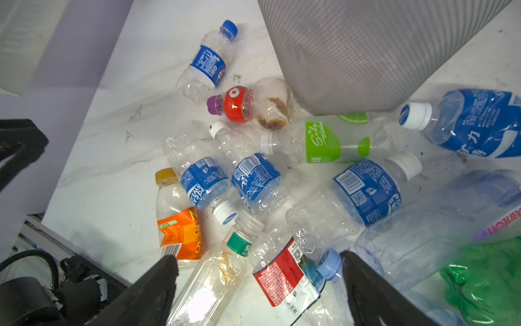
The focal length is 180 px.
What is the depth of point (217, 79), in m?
0.345
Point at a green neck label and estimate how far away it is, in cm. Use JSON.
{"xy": [237, 243], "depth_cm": 25.0}
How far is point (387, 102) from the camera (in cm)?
23.2
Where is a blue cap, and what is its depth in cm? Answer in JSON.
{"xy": [330, 265], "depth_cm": 21.1}
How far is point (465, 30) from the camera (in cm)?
14.6
